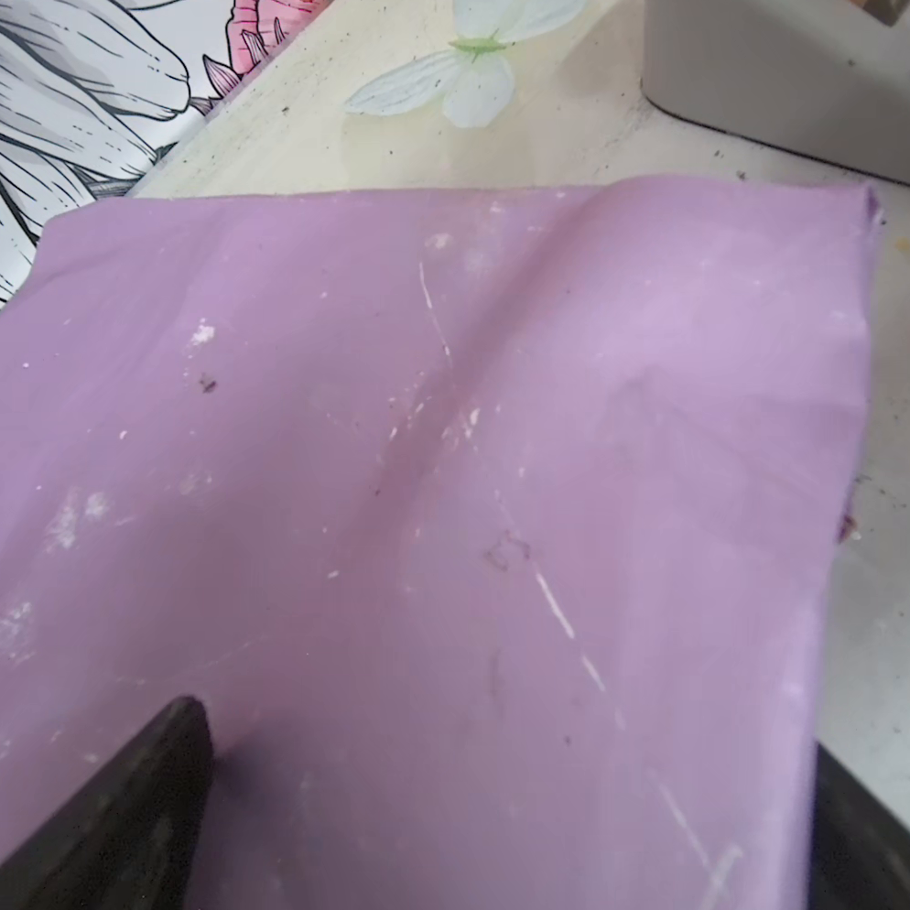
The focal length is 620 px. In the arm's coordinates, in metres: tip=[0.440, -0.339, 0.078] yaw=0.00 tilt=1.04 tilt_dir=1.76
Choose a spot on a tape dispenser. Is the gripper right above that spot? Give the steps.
Tape dispenser: pixel (836, 40)
Going straight down, the gripper lands at: (470, 742)
Gap right in the image ≈ 0.102 m
Gap up in the image ≈ 0.161 m
Image right, in the arm's axes = (cos(yaw), sin(yaw)) = (cos(0.00), sin(0.00)) = (1.000, 0.000)
Image up, in the arm's axes = (-sin(yaw), cos(yaw)) = (0.000, 1.000)
Move = gap right × image right + gap up × image up = 0.102 × (1.000, 0.000) + 0.161 × (0.000, 1.000) = (0.102, 0.161) m
Target = tip + move = (0.440, -0.339) + (0.102, 0.161) = (0.542, -0.178) m
Length of the move = √(0.102² + 0.161²) = 0.191 m
Lined up (within 0.02 m)? 0.191 ≥ 0.02, so no
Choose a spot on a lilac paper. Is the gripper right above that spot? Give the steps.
Lilac paper: pixel (402, 471)
Going straight down, the gripper lands at: (470, 742)
Gap right in the image ≈ -0.007 m
Gap up in the image ≈ 0.038 m
Image right, in the arm's axes = (cos(yaw), sin(yaw)) = (cos(0.00), sin(0.00)) = (1.000, 0.000)
Image up, in the arm's axes = (-sin(yaw), cos(yaw)) = (0.000, 1.000)
Move = gap right × image right + gap up × image up = -0.007 × (1.000, 0.000) + 0.038 × (0.000, 1.000) = (-0.007, 0.038) m
Target = tip + move = (0.440, -0.339) + (-0.007, 0.038) = (0.433, -0.301) m
Length of the move = √((-0.007)² + 0.038²) = 0.039 m
Lined up (within 0.02 m)? 0.039 ≥ 0.02, so no
